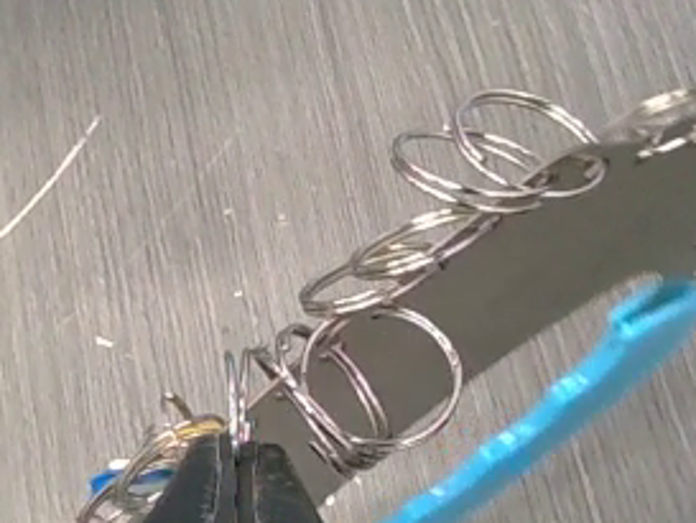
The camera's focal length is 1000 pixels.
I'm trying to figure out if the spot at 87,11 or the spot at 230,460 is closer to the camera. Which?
spot at 230,460
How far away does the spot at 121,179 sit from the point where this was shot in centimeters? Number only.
41.3
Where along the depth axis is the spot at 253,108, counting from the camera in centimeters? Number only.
41.3
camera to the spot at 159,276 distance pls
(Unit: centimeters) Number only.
39.7
